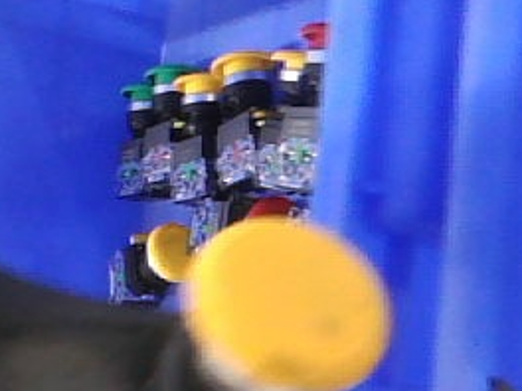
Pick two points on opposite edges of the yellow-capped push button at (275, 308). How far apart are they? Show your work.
Actual span ~ 3.7 cm
Edge pixels: (186, 308), (390, 308)
Span in the image = 390 - 186 = 204 px
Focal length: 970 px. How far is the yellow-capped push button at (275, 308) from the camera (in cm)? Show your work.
Distance = focal length * actual span / span in the image = 970 * 3.7 / 204 = 17.6 cm
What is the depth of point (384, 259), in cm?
25.6
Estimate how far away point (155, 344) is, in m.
0.226
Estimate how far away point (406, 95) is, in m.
0.263
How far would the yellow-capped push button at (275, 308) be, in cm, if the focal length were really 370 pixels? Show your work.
Distance = focal length * actual span / span in the image = 370 * 3.7 / 204 = 6.7 cm
